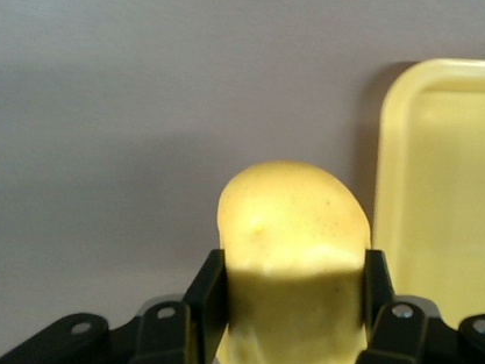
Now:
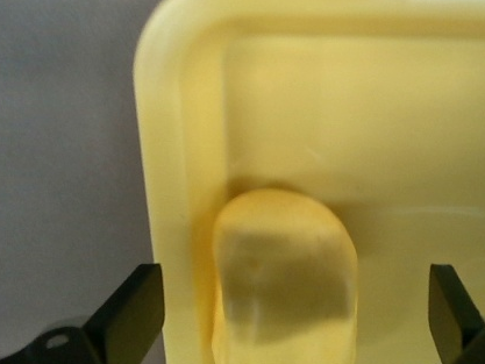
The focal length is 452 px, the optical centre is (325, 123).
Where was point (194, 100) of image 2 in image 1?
[402, 132]
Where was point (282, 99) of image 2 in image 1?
[450, 132]
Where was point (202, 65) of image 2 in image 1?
[409, 112]
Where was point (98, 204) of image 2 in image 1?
hidden
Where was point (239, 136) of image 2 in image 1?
[423, 154]
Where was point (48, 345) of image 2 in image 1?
on the gripper
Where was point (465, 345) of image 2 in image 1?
on the gripper
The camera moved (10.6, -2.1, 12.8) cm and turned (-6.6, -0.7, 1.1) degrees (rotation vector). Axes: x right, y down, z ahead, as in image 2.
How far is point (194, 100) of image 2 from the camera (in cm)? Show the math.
Same point in image 1: (402, 132)
Lens distortion: small
Corrected for the turn = (402, 132) rotated by (6.6, 0.7, -1.1) degrees = (408, 78)
Disparity in x = 408 - 194 = 214 px
Pixels from centre = 408 - 325 = 83 px
Depth = (focal length * move right - pixels from centre * move ahead) / disparity = (452 * 10.6 - 83 * 12.8) / 214 = (4791.2 - 1062.4) / 214 = 3728.8 / 214 = 17.4 cm
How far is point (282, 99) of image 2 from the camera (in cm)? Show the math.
Same point in image 1: (450, 132)
Lens distortion: small
Corrected for the turn = (450, 132) rotated by (6.6, 0.7, -1.1) degrees = (456, 77)
Disparity in x = 456 - 282 = 174 px
Pixels from centre = 456 - 325 = 131 px
Depth = (focal length * move right - pixels from centre * move ahead) / disparity = (452 * 10.6 - 131 * 12.8) / 174 = (4791.2 - 1676.8) / 174 = 3114.4 / 174 = 17.9 cm
